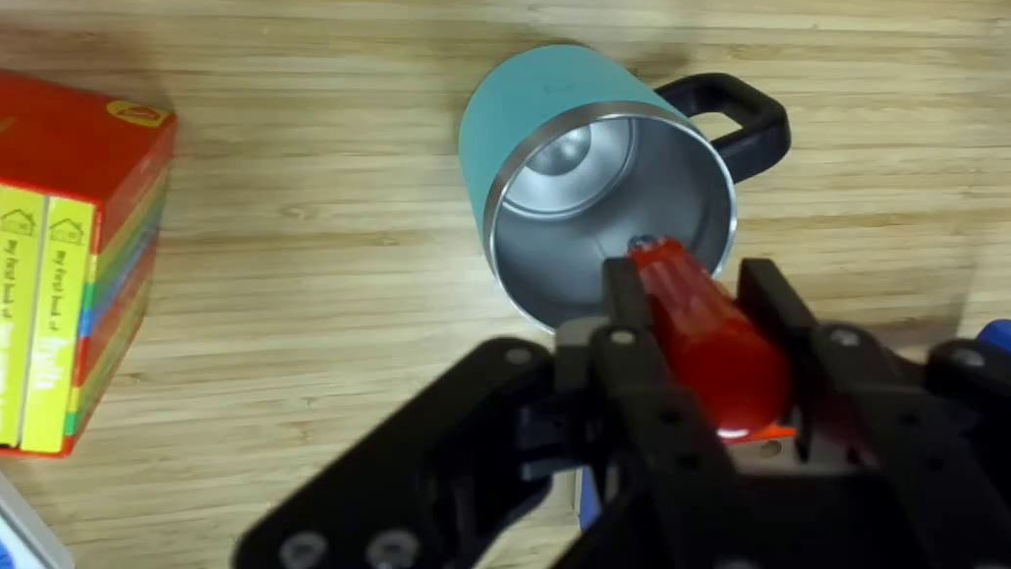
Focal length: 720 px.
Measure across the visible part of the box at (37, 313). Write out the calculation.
Real span ≈ 13.8 cm
Edge pixels: (26, 454), (56, 85)
Span in pixels = √((56 − 26)² + (454 − 85)²) = 370 px
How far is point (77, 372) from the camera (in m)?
0.248
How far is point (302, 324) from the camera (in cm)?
36.4
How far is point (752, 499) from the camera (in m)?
0.081
